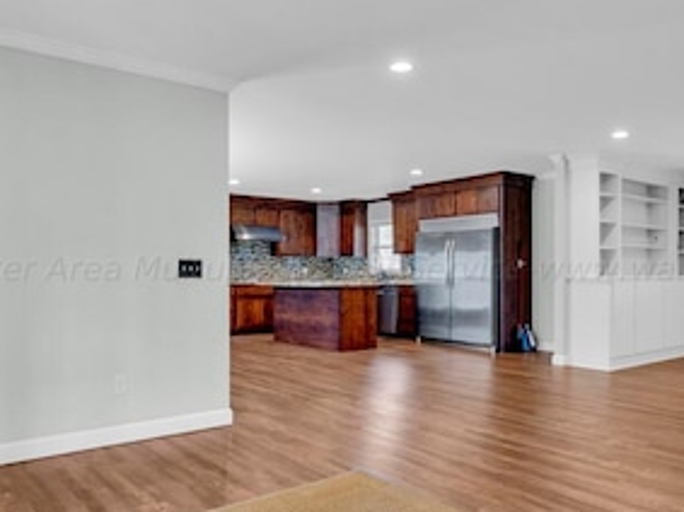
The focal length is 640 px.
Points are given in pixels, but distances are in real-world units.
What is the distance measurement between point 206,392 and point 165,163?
4.95 feet

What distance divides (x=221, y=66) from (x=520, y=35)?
1.81 metres

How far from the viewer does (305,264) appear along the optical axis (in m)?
11.7

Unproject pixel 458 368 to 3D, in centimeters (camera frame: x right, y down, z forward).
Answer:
(128, 121, 677)

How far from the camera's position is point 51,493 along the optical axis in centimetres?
320

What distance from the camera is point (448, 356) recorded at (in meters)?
7.64

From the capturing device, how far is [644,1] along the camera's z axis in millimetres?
2821

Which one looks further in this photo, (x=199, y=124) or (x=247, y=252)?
(x=247, y=252)

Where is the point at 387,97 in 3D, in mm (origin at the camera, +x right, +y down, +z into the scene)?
(355, -1136, 4622)

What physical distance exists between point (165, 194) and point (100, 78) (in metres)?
0.76

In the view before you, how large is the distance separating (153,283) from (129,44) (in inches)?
55.2

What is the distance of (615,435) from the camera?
3.99 metres

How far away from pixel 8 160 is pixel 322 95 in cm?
202

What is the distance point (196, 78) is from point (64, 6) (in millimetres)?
1074

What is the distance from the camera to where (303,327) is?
8870 mm

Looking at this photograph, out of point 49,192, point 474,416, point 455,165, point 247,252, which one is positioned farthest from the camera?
point 247,252

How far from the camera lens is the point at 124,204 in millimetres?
4019

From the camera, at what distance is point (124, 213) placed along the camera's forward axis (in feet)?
13.2

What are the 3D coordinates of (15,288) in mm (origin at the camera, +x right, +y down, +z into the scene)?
(-1751, 181, 3703)

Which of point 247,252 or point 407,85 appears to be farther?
point 247,252

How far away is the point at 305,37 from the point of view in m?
3.47

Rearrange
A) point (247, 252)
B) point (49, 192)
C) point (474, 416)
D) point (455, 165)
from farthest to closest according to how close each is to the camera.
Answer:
point (247, 252)
point (455, 165)
point (474, 416)
point (49, 192)
